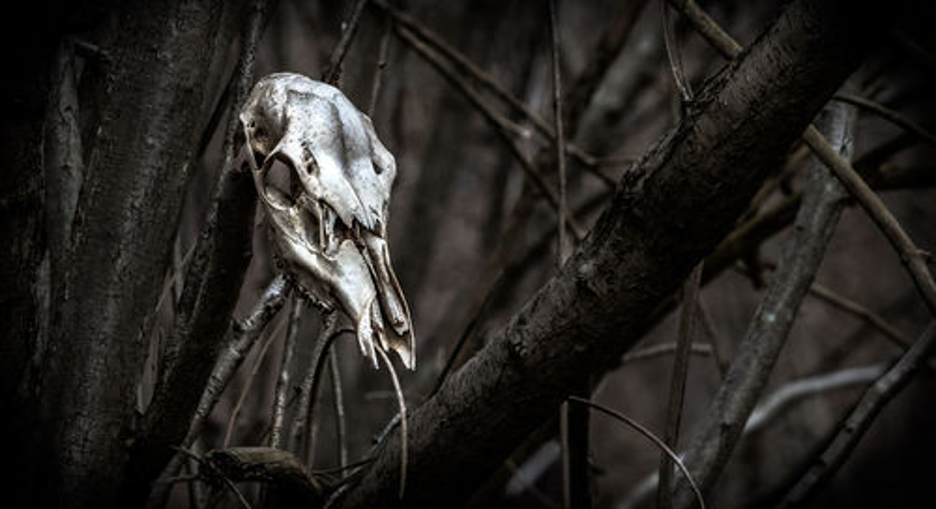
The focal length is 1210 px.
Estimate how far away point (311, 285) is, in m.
0.86
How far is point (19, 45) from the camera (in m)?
1.06
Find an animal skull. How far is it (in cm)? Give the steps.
Position in the image: (330, 204)
Endpoints: (277, 73), (409, 365)
Span in pixels = sqrt((409 - 277)**2 + (365 - 73)**2) = 320 px
Actual span ~ 23.0 cm
Distance = focal length * actual span / span in pixels = 1210 * 23.0 / 320 = 87.0 cm
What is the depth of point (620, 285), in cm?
91.2
